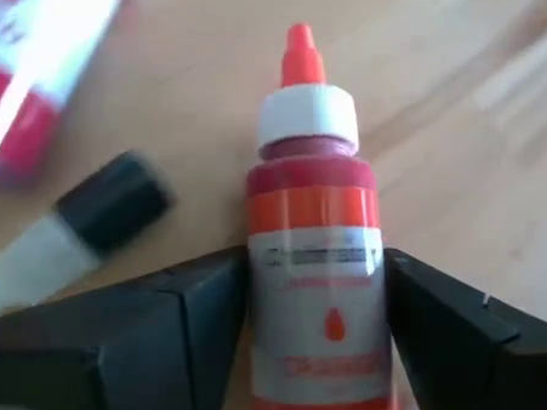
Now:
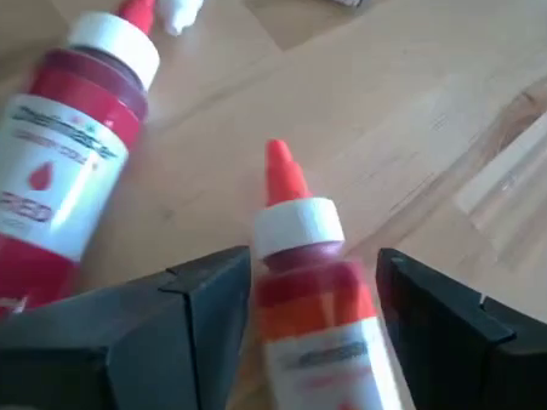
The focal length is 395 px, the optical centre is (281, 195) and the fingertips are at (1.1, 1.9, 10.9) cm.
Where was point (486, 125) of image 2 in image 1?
[510, 21]
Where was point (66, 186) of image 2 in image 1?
[41, 8]
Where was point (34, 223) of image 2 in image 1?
[2, 42]
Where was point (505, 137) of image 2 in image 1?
[528, 37]
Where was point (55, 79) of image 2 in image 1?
out of view
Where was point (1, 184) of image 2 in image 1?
out of view
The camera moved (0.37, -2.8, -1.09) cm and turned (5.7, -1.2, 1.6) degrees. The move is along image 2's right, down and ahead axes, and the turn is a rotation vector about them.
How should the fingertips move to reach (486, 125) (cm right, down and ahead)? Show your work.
Same point in image 1: (510, 21)
Lens distortion: small
Without the rotation = (510, 21) rotated by (-5.7, 1.2, -1.6) degrees = (508, 58)
Shift in y = 58 − 125 = -67 px
Pixels from centre = 58 − 195 = -137 px
Depth = (focal length × move down − pixels from centre × move ahead) ÷ shift = (395 × (-2.8) − (-137) × (-1.09)) ÷ (-67) = (-1106 − 149.33) ÷ (-67) = -1255.33 ÷ (-67) = 18.7 cm
Right of the camera ≈ 9.8 cm
Down from the camera ≈ -3.4 cm
Offset = (right, down, depth) − fingertips = (9.8, -3.4, 18.7) − (1.1, 1.9, 10.9) = (8.7, -5.3, 7.8) cm
Would the fingertips close on that exact spot? no
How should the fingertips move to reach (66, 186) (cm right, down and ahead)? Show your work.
Same point in image 1: (41, 8)
Lens distortion: small
Without the rotation = (41, 8) rotated by (-5.7, 1.2, -1.6) degrees = (57, 62)
Shift in y = 62 − 186 = -124 px
Pixels from centre = 62 − 195 = -133 px
Depth = (focal length × move down − pixels from centre × move ahead) ÷ shift = (395 × (-2.8) − (-133) × (-1.09)) ÷ (-124) = (-1106 − 144.97) ÷ (-124) = -1250.97 ÷ (-124) = 10.1 cm
Right of the camera = (x − centre x) × depth ÷ focal length = (66 − 281) × 10.1 ÷ 395 = -5.5 cm
Down from the camera = (y − centre y) × depth ÷ focal length = (186 − 195) × 10.1 ÷ 395 = -0.2 cm
Offset = (right, down, depth) − fingertips = (-5.5, -0.2, 10.1) − (1.1, 1.9, 10.9) = (-6.6, -2.1, -0.8) cm
Would the fingertips close on that exact spot? no
